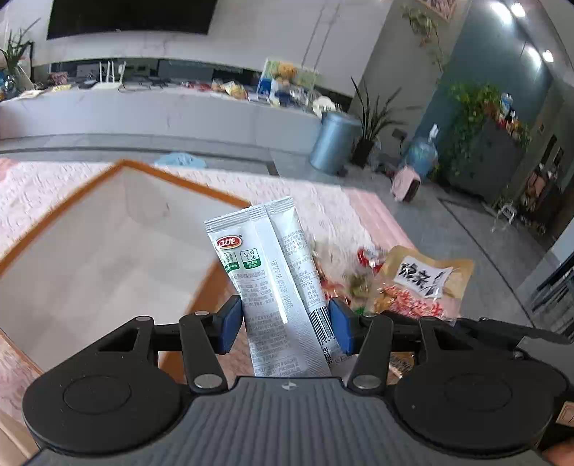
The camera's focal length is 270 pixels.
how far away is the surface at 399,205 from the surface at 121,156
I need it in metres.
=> 1.764 m
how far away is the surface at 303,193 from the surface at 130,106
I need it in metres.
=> 1.384 m
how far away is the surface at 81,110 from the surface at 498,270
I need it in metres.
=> 3.120 m
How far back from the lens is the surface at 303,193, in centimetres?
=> 63.0 cm
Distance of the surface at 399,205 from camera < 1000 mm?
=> No
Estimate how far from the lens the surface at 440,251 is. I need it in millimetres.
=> 1465 mm
